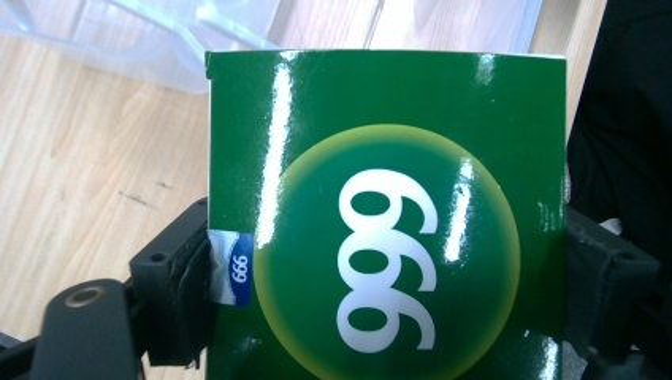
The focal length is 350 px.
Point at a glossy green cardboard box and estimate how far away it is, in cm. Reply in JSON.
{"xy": [389, 151], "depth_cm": 7.2}
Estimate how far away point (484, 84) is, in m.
0.070
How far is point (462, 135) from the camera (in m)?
0.071
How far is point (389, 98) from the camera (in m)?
0.071
